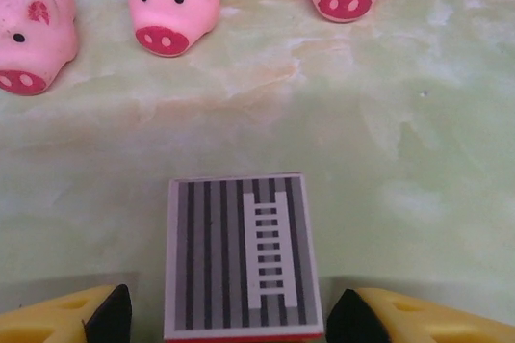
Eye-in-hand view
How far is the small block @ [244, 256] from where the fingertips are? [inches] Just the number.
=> 1.3
